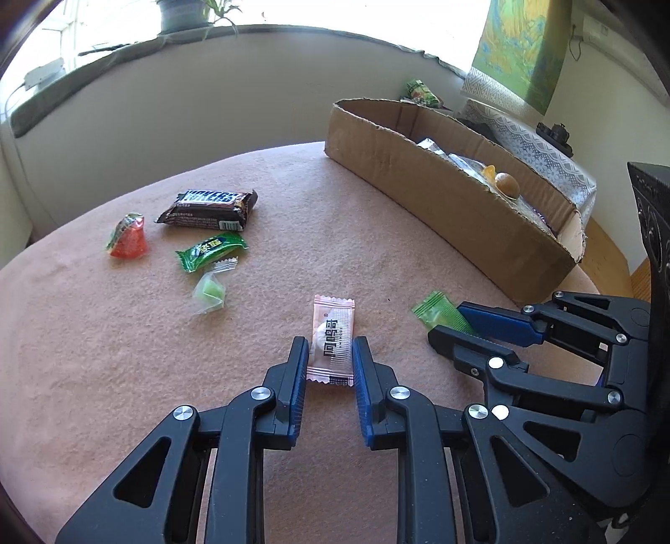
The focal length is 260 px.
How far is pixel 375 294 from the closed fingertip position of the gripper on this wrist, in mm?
43

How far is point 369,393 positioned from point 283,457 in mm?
53

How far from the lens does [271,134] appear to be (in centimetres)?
59.6

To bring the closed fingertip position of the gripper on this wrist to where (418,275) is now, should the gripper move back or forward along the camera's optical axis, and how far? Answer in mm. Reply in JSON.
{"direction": "forward", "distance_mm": 36}

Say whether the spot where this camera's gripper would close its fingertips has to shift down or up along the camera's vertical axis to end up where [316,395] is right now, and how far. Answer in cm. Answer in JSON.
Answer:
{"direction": "down", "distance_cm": 2.0}

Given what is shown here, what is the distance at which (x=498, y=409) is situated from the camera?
0.220 ft

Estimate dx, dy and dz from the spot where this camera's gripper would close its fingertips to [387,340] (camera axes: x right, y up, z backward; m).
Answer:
(0.031, 0.001, -0.002)

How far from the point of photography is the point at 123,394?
0.091 meters

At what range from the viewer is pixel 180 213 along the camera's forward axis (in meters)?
0.159

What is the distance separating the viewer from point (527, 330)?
105 mm

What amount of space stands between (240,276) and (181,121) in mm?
533

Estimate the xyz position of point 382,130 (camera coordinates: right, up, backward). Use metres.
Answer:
(0.040, 0.115, -0.174)

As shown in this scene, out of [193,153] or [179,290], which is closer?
[179,290]

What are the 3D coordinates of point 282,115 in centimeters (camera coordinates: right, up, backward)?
(-12.4, 42.7, -56.8)

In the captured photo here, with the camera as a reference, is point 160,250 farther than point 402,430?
Yes

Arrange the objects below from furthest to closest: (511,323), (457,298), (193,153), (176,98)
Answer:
(193,153)
(176,98)
(457,298)
(511,323)

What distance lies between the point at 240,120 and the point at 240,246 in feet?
1.768

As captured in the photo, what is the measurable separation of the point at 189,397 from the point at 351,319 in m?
0.091

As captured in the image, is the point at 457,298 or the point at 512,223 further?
the point at 457,298

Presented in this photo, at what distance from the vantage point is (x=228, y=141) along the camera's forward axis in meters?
0.544

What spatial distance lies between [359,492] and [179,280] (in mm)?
152

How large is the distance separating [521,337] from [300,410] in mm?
118

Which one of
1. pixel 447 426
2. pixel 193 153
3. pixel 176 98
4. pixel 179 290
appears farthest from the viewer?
pixel 193 153

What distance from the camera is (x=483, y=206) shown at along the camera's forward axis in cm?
14.3

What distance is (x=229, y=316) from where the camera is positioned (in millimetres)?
132

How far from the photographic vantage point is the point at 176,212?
15.9cm

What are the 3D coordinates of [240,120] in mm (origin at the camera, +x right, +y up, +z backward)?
(-218, 387, -519)
